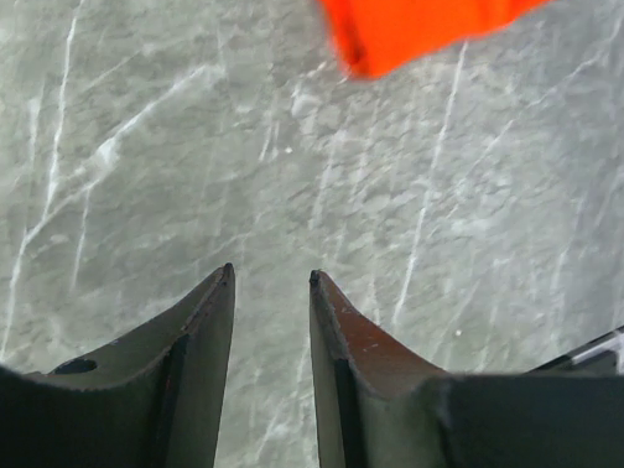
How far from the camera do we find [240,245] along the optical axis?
0.328 m

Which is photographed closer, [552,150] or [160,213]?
[160,213]

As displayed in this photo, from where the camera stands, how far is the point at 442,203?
428 mm

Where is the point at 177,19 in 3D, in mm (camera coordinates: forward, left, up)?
(287, 82, 131)

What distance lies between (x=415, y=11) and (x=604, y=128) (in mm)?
329

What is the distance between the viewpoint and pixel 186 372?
8.0 centimetres

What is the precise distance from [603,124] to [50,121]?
0.560 metres

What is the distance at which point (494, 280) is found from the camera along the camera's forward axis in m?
0.479

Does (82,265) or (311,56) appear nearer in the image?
(82,265)

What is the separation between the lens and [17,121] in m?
0.248

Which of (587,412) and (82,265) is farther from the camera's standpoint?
(82,265)

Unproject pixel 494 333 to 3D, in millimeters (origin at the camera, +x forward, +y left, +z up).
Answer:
(489, -180, -98)

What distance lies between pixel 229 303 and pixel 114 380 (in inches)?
2.72

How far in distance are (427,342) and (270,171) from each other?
0.219 meters

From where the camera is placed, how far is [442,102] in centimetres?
41.3

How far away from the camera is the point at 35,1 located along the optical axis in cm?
24.6

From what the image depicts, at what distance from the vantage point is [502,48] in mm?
446

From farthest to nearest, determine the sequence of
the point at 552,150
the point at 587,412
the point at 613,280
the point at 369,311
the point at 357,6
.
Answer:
the point at 613,280 → the point at 552,150 → the point at 369,311 → the point at 357,6 → the point at 587,412

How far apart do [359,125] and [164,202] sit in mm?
160

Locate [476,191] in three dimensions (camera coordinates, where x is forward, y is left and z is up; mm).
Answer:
(449, -150, 39)

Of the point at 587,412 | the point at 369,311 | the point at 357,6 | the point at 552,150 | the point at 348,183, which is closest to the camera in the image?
the point at 587,412

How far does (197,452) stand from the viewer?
0.301 feet

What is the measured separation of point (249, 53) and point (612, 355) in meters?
0.580
